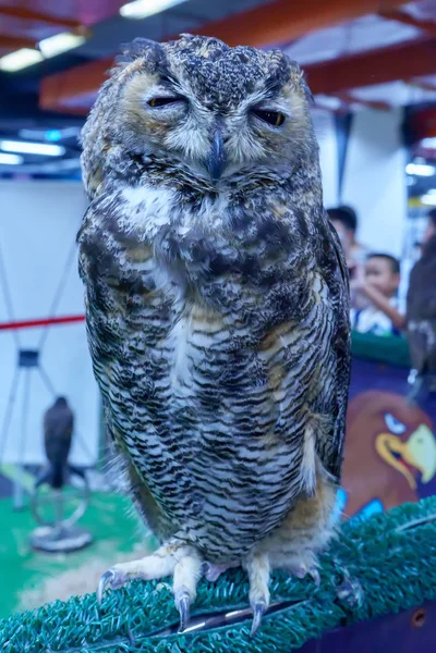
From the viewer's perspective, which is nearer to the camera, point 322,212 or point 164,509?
point 322,212

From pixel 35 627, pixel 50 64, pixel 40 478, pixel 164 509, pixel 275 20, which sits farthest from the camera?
pixel 40 478

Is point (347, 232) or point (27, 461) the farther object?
point (27, 461)

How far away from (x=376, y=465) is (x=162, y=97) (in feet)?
5.62

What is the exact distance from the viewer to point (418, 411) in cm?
206

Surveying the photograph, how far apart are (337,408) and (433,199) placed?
123 cm

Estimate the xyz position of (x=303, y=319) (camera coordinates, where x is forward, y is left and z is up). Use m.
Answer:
(0.76, -0.11, 0.01)

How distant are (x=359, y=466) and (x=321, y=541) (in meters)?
1.10

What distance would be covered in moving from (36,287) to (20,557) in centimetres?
109

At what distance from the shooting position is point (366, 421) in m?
2.04

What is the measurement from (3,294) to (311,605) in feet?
5.68

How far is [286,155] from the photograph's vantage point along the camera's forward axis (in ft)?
2.35

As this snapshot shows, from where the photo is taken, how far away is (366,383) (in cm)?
203

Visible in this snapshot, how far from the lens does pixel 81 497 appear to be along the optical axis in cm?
272

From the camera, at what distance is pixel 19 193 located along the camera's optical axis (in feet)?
7.32

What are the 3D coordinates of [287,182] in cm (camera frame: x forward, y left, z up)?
(74, -8, 17)

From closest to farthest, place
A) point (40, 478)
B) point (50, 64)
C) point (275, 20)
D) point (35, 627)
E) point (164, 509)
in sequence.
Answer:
point (35, 627) → point (164, 509) → point (275, 20) → point (50, 64) → point (40, 478)

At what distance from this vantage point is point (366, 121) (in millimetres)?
1863

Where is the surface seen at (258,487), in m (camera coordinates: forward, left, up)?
(0.86, -0.06, -0.23)

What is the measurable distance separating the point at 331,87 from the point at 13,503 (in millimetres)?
2160

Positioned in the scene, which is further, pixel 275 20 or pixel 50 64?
pixel 50 64

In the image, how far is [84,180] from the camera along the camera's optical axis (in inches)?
32.1

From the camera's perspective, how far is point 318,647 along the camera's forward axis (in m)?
0.98
